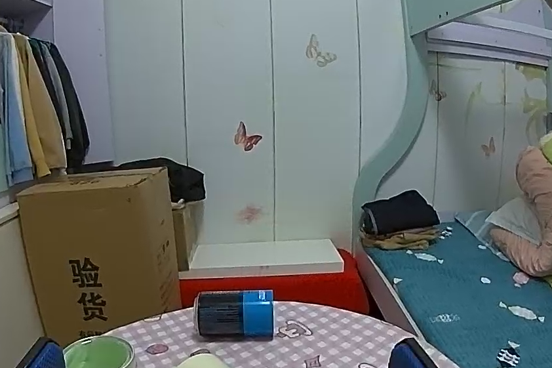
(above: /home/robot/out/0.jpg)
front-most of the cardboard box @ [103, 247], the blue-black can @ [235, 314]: The blue-black can.
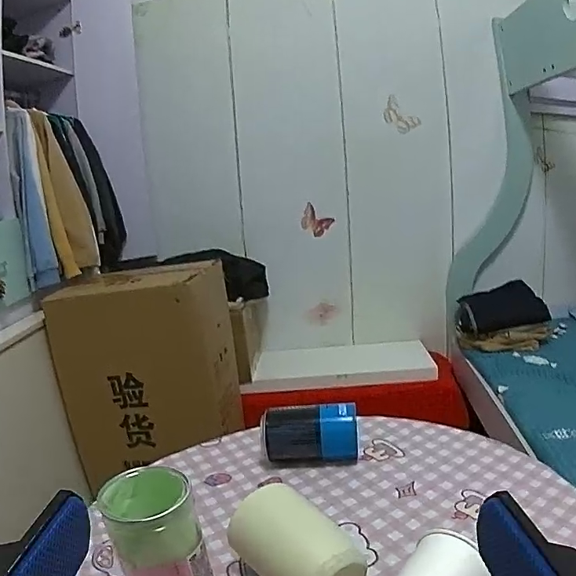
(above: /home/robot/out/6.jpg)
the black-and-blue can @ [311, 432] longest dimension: 4.4 inches.
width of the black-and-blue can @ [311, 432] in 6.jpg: 2.8 inches.
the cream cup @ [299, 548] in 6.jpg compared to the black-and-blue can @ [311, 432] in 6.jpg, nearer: The cream cup.
